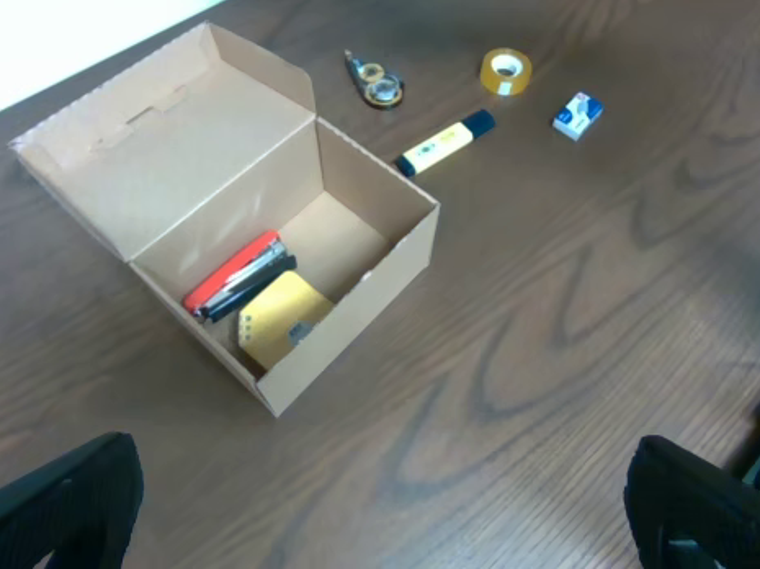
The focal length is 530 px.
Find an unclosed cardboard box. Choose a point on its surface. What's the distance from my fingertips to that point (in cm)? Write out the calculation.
Where the fingertips would meet: pixel (374, 463), depth ≈ 9.5 cm
Unclosed cardboard box: pixel (192, 159), depth ≈ 43.2 cm
Ahead = object depth - fingertip depth = 43.2 - 9.5 = 33.7 cm
Right of the fingertips ≈ -15.2 cm
Down from the fingertips ≈ -12.8 cm
Total distance = sqrt(ahead^2 + right^2 + down^2) = sqrt(33.7^2 + (-15.2)^2 + (-12.8)^2) = 39.1 cm
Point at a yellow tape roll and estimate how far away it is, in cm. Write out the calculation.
Location: (504, 64)
Opposite edges: (483, 66), (529, 78)
Apparent size = sqrt((529 - 483)^2 + (78 - 66)^2) = 48 px
Actual size ≈ 5.3 cm
Distance = focal length * actual size / apparent size = 530 * 5.3 / 48 = 58.5 cm
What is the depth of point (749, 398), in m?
0.44
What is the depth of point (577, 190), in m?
0.54
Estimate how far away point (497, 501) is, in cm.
40.1
